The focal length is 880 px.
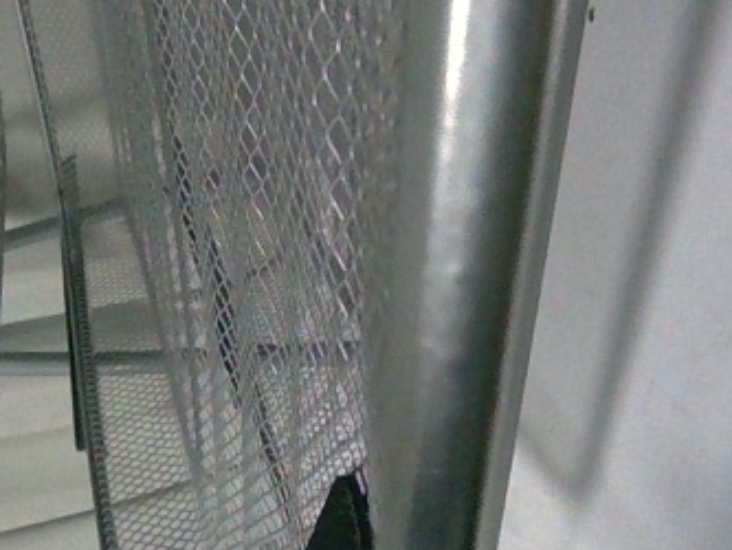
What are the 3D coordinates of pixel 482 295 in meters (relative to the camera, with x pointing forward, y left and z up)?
(0.065, -0.008, -0.002)

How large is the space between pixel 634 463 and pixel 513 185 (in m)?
0.134

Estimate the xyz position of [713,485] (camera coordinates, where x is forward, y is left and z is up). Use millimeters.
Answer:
(161, -61, -37)

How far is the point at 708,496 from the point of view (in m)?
0.163

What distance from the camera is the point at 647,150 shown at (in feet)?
0.521

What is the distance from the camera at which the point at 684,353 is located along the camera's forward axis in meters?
0.161

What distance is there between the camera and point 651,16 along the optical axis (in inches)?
5.93

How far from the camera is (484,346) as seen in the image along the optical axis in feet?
0.218

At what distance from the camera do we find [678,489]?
171 millimetres

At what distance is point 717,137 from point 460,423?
95 millimetres

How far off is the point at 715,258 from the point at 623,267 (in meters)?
0.024

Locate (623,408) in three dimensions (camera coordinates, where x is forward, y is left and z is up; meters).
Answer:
(0.182, -0.051, -0.027)

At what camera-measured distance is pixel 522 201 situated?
0.065 m

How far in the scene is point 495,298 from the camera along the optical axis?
6.6cm

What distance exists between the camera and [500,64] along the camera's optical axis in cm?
6.0
